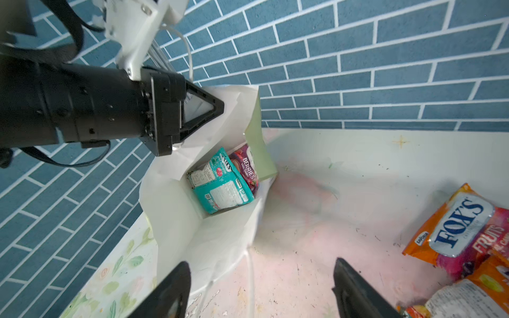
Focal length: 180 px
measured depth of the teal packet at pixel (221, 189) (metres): 0.33
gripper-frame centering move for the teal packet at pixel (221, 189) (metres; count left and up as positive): (0.06, -0.09)
